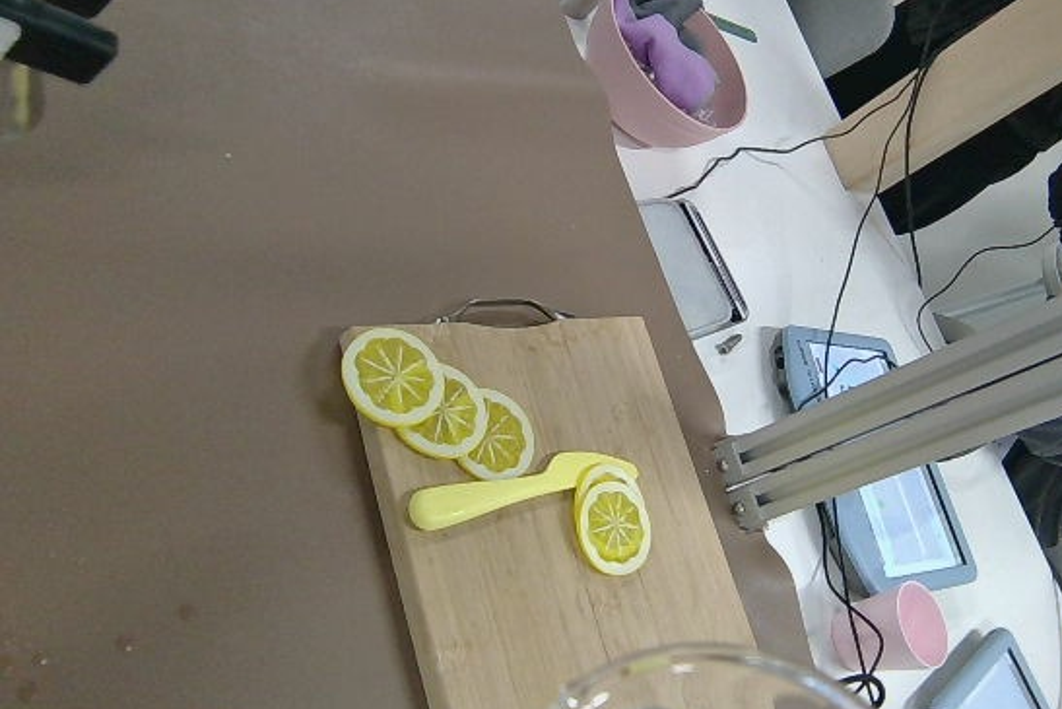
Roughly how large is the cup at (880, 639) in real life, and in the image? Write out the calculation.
Real size ≈ 10.4 cm
Edge pixels: (840, 656), (942, 615)
Size in pixels = sqrt((942 - 840)^2 + (656 - 615)^2) = 110 px
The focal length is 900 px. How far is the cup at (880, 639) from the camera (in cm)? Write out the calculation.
Depth = focal length * real size / size in pixels = 900 * 10.4 / 110 = 85.1 cm
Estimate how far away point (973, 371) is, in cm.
53.7
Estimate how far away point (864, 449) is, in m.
0.59
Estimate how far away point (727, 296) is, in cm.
92.5
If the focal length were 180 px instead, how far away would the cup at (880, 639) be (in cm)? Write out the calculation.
Depth = focal length * real size / size in pixels = 180 * 10.4 / 110 = 17.0 cm
